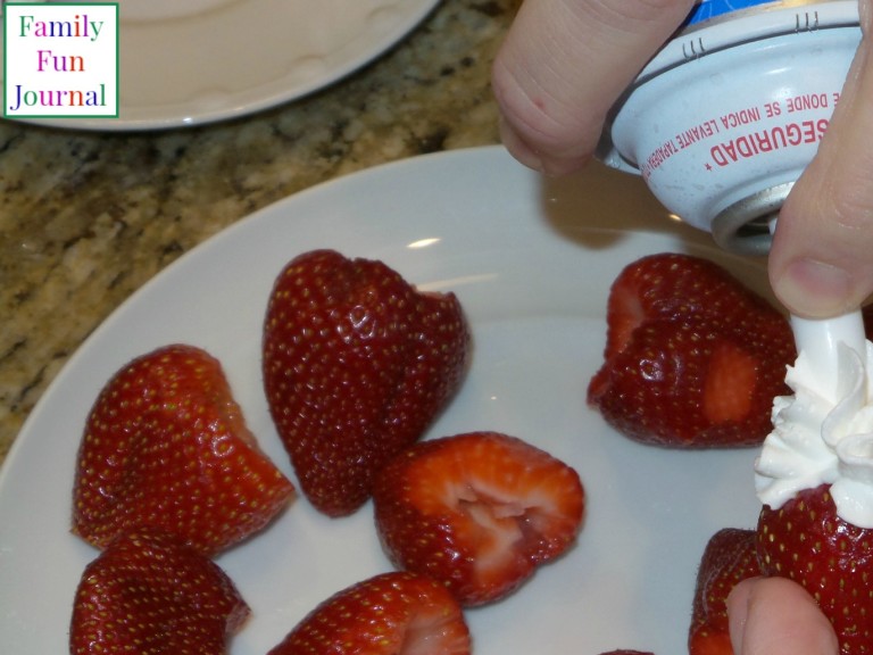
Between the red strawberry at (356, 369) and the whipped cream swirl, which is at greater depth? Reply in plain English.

That would be the red strawberry.

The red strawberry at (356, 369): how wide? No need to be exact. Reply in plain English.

Just about 39 mm.

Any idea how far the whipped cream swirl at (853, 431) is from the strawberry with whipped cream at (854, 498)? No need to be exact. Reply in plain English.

Around 11 mm, point to point.

